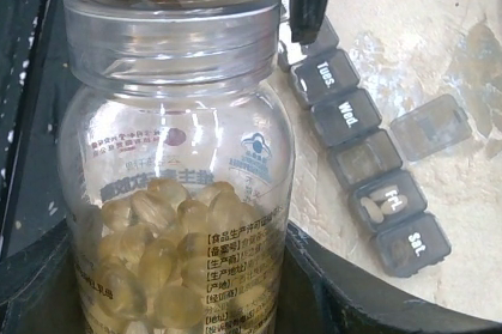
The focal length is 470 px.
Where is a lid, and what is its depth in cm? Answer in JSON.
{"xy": [145, 32], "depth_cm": 7.3}
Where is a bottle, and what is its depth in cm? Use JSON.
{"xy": [177, 140], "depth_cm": 8.4}
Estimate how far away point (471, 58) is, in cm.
32.4
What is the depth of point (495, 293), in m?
0.290
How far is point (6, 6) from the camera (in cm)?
31.7
